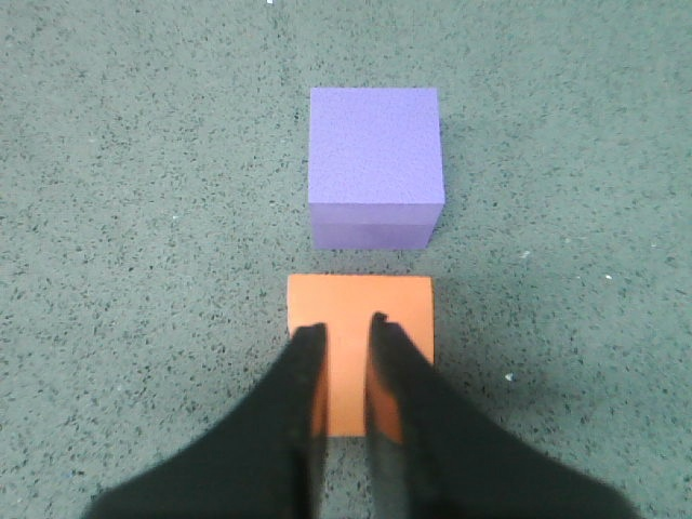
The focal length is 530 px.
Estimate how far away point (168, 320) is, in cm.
27.2
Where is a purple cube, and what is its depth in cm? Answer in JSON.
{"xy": [375, 197], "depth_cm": 23.1}
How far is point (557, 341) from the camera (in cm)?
26.9
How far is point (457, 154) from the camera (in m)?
0.30
